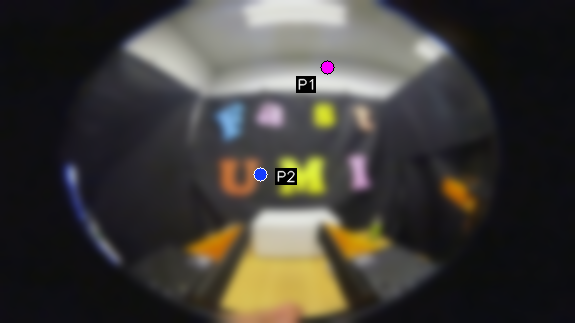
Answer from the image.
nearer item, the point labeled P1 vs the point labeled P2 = point labeled P2
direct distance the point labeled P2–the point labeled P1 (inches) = 82
